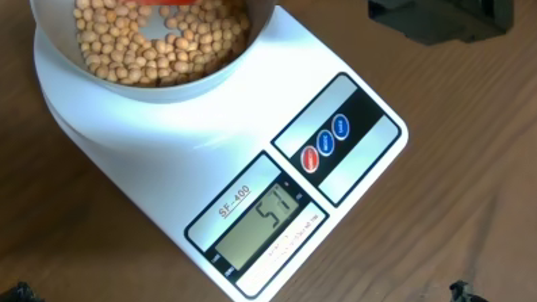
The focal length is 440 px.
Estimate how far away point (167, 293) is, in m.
0.255
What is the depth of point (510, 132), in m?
0.301
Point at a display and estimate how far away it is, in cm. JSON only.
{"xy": [271, 211], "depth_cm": 25.5}
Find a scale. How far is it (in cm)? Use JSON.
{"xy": [248, 163], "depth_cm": 25.7}
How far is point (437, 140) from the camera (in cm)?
29.5
